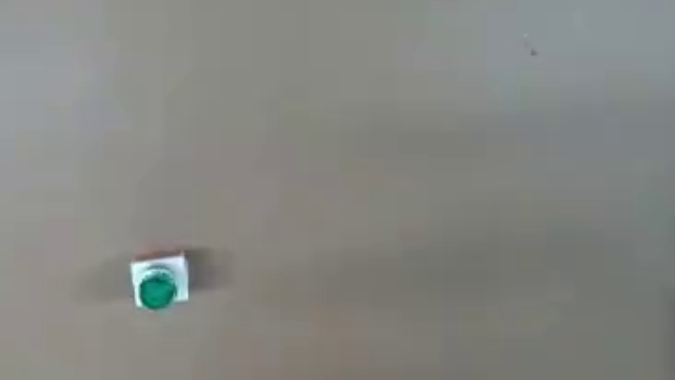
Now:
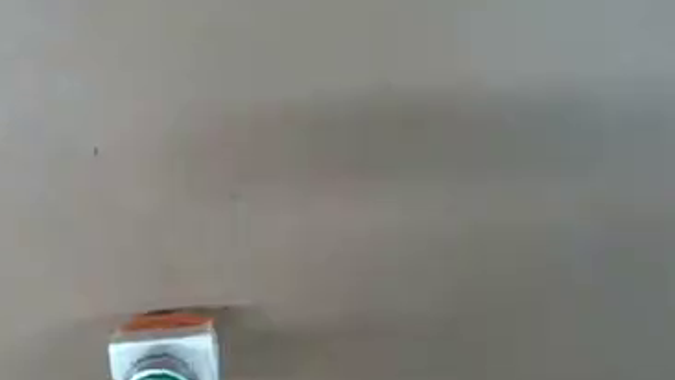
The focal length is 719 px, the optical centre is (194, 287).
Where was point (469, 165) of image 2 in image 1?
[320, 167]
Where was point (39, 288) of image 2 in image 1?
[90, 241]
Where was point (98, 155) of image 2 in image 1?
[121, 168]
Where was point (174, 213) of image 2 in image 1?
[163, 197]
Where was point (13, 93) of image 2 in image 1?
[75, 136]
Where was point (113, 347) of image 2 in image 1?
[133, 265]
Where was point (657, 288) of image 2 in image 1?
[429, 231]
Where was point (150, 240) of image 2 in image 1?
[150, 213]
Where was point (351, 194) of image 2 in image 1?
[258, 185]
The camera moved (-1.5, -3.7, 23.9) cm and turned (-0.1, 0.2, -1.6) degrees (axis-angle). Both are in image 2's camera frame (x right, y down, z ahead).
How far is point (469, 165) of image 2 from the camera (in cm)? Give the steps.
Match in image 1: (320, 167)
Lens distortion: small
Without the rotation = (320, 167) rotated by (0.1, -0.2, 1.6) degrees = (321, 169)
Parallax in x = 321 - 469 = -148 px
Pixels from centre = 321 - 194 = 127 px
Depth = (focal length · move right - pixels from centre · move ahead) / parallax = (719 · (-1.5) - 127 · 23.9) / (-148) = (-1078.5 - 3035.3) / (-148) = -4113.8 / (-148) = 27.8 cm
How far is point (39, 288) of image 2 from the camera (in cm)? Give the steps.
Match in image 1: (90, 241)
Lens distortion: small
Without the rotation = (90, 241) rotated by (0.1, -0.2, 1.6) degrees = (89, 237)
Parallax in y = 237 - 288 = -51 px
Pixels from centre = 237 - 287 = -50 px
Depth = (focal length · move down - pixels from centre · move ahead) / parallax = (719 · (-3.7) - (-50) · 23.9) / (-51) = (-2660.3 - (-1195)) / (-51) = -1465.3 / (-51) = 28.7 cm
